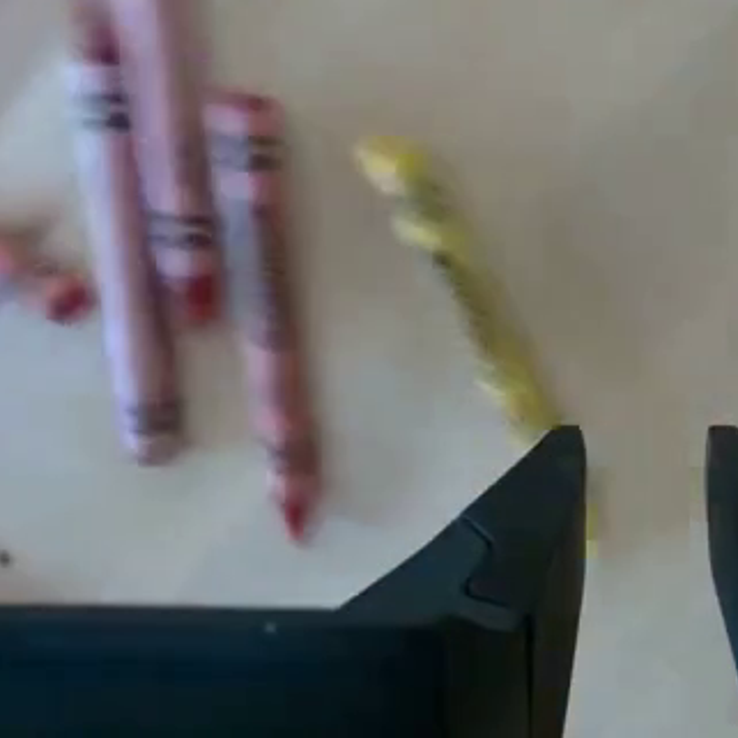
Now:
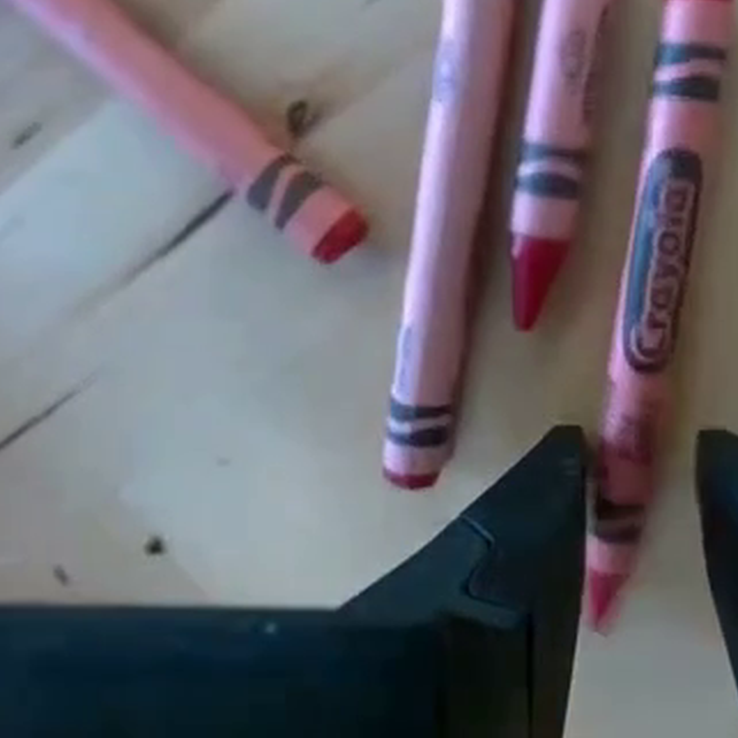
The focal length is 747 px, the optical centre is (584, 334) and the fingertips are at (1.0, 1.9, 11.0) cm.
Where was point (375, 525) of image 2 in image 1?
[139, 500]
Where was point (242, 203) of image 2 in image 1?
[4, 297]
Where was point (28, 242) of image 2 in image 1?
out of view
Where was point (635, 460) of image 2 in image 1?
[283, 412]
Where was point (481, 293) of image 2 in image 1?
[167, 322]
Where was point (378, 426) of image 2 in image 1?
[118, 426]
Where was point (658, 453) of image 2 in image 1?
[307, 407]
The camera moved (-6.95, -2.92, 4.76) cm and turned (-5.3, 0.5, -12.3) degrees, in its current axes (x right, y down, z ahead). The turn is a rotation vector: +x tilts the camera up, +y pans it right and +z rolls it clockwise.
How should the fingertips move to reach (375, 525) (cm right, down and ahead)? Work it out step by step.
Same point in image 1: (139, 500)
Lens distortion: small
With the camera's turn undone = (139, 500) rotated by (5.3, -0.5, 12.3) degrees = (117, 332)
Disparity in x = 117 - 375 = -258 px
Pixels from centre = 117 - 584 = -467 px
Depth = (focal length * move right - pixels from centre * move ahead) / disparity = (747 * (-6.95) - (-467) * 4.76) / (-258) = (-5191.65 - (-2222.92)) / (-258) = -2968.73 / (-258) = 11.5 cm
Right of the camera = (x - centre x) * depth / focal length = (375 - 584) * 11.5 / 747 = -3.2 cm
Down from the camera = (y - centre y) * depth / focal length = (525 - 334) * 11.5 / 747 = 2.9 cm
From the fingertips = (right, down, depth) - fingertips = (-3.2, 2.9, 11.5) - (1.0, 1.9, 11.0) = (-4.2, 1.0, 0.5) cm
Between the fingers? maybe
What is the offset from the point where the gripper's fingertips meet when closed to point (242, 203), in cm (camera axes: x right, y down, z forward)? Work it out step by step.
Same point in image 1: (4, 297)
Lens distortion: small
With the camera's turn undone = (4, 297) rotated by (5.3, -0.5, 12.3) degrees = (13, 100)
Disparity in x = 13 - 242 = -229 px
Pixels from centre = 13 - 584 = -571 px
Depth = (focal length * move right - pixels from centre * move ahead) / disparity = (747 * (-6.95) - (-571) * 4.76) / (-229) = (-5191.65 - (-2717.96)) / (-229) = -2473.69 / (-229) = 10.8 cm
Right of the camera = (x - centre x) * depth / focal length = (242 - 584) * 10.8 / 747 = -4.9 cm
Down from the camera = (y - centre y) * depth / focal length = (203 - 334) * 10.8 / 747 = -1.9 cm
From the fingertips = (right, down, depth) - fingertips = (-4.9, -1.9, 10.8) - (1.0, 1.9, 11.0) = (-5.9, -3.8, -0.2) cm
Between the fingers? no
